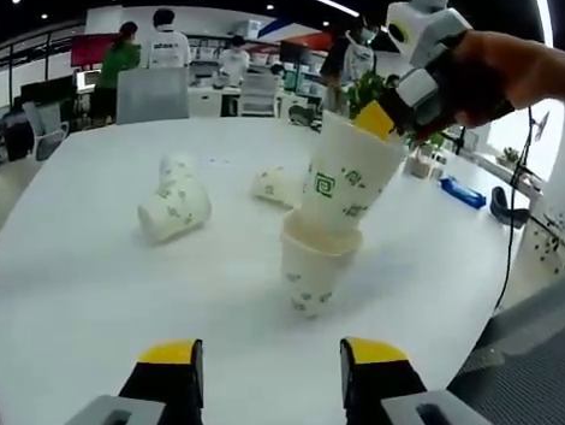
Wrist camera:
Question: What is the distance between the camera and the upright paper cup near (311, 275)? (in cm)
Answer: 21.4 cm

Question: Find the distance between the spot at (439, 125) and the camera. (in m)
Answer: 0.205 m

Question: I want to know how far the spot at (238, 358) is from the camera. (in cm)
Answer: 20.1 cm

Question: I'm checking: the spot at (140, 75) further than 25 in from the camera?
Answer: Yes

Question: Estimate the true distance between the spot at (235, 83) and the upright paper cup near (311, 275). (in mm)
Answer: 3354 mm

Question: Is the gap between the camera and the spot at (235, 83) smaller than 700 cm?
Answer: Yes

